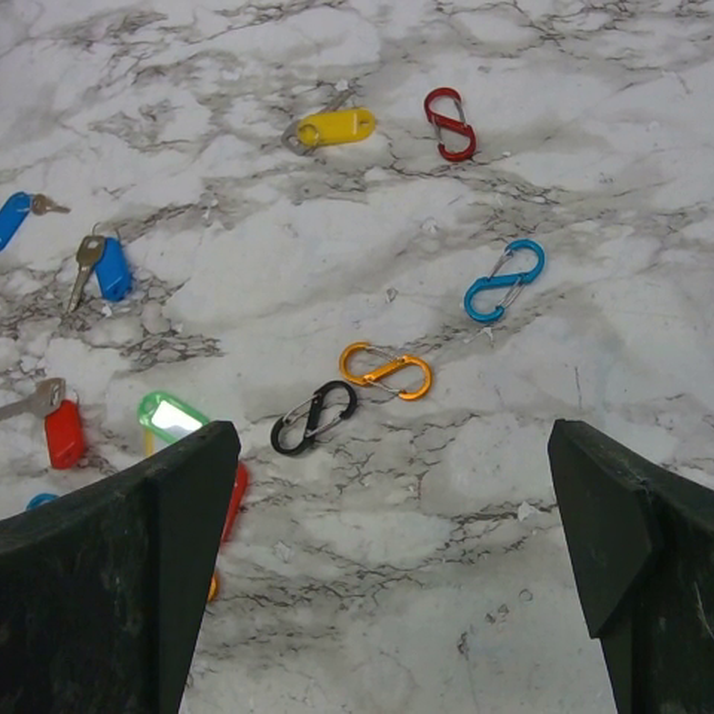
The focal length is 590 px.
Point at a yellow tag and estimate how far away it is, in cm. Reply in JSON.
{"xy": [351, 125], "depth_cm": 35.7}
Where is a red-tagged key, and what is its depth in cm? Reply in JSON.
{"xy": [64, 427], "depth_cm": 33.7}
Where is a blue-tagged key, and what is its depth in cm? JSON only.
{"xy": [113, 275], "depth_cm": 36.3}
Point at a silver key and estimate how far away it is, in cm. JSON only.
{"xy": [48, 397], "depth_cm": 35.2}
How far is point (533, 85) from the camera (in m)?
0.340
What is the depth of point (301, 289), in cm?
33.6
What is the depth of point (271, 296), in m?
0.339
